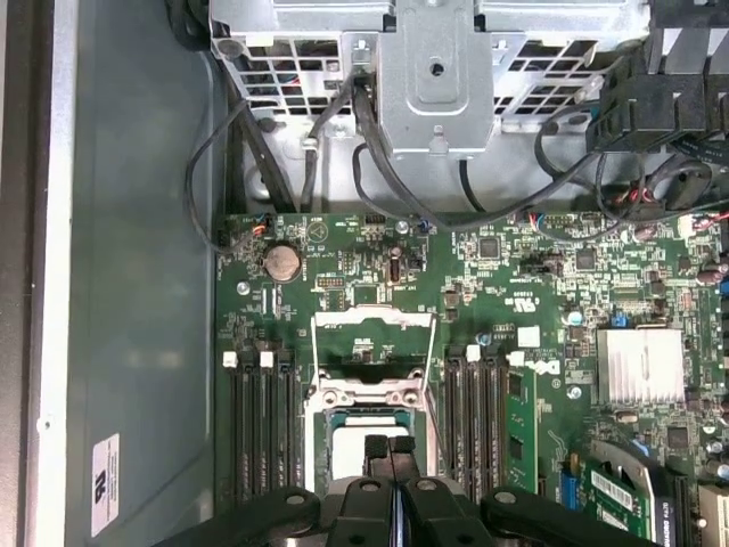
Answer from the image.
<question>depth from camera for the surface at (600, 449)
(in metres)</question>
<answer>0.23 metres</answer>
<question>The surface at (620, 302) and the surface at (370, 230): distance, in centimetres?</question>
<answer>16 centimetres</answer>
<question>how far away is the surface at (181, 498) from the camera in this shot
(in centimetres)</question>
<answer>22 centimetres</answer>
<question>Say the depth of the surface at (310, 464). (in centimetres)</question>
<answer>26 centimetres</answer>
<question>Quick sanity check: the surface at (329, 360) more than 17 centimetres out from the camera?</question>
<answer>Yes</answer>
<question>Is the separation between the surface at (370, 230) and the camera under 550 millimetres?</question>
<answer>Yes</answer>
